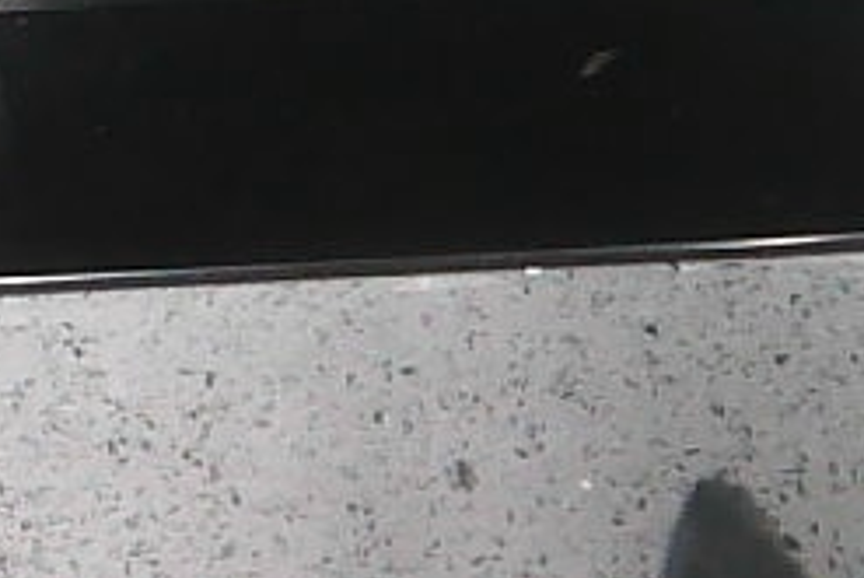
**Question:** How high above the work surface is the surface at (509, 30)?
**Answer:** ~0 mm

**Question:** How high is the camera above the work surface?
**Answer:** ~287 mm

